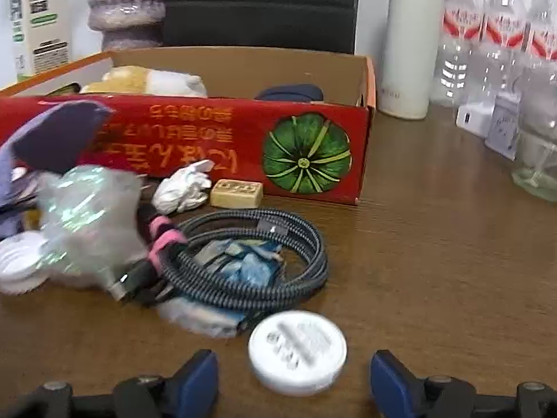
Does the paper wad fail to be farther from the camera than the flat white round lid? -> no
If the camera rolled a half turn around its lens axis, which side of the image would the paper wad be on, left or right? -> right
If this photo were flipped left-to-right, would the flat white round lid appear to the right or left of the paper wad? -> left
